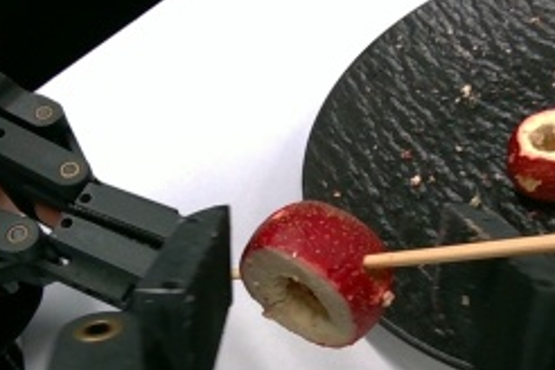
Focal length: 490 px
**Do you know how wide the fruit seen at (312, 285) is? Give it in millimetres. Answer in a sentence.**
The fruit seen at (312, 285) measures 28 mm across.

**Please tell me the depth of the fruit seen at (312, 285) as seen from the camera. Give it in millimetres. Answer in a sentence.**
Measured from the camera, the fruit seen at (312, 285) is 89 mm away.

